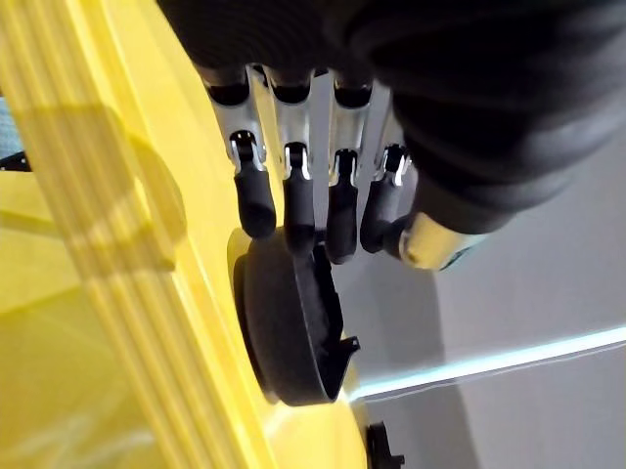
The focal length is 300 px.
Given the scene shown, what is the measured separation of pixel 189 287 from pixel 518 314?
0.91 meters

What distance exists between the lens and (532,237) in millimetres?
790

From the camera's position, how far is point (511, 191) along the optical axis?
0.06m

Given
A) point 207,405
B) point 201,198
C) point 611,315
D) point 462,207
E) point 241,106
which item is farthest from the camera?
point 611,315

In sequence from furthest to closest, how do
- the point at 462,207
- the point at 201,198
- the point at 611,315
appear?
1. the point at 611,315
2. the point at 201,198
3. the point at 462,207

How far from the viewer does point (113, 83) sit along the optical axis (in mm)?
131

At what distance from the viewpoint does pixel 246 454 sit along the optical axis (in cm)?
15.4

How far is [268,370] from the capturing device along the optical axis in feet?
0.68

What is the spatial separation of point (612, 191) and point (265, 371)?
3.124 ft

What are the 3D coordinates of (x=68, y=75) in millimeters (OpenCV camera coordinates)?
(-99, -70, 120)

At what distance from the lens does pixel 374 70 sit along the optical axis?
2.37 inches

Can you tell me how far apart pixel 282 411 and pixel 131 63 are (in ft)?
0.81

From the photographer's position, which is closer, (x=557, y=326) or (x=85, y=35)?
(x=85, y=35)

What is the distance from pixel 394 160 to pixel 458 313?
2.684ft

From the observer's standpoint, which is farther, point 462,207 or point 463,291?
point 463,291

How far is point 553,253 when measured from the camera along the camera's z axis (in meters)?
0.79

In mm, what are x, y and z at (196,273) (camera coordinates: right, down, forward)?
(-63, 11, 155)

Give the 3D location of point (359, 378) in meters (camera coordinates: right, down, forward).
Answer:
(0.119, 0.381, 0.920)

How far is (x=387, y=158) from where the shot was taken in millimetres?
136

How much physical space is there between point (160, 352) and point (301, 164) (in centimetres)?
10.8

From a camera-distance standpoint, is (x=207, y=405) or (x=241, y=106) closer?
(x=241, y=106)

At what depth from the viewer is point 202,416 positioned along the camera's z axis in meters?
0.14

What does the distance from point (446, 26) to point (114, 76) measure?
0.14m
